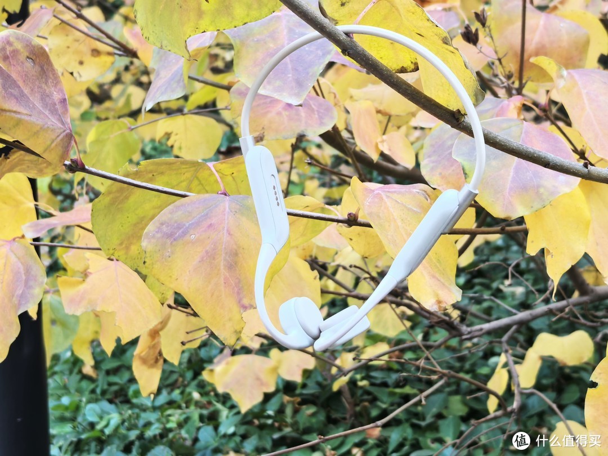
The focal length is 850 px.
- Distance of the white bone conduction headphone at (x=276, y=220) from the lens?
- 39.8 cm
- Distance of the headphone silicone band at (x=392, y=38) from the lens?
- 38.2 cm
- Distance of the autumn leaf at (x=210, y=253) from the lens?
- 43.4 cm
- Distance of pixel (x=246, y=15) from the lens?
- 41.1 cm
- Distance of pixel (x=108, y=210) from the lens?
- 48.3 cm
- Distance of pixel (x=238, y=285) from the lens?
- 43.3 cm
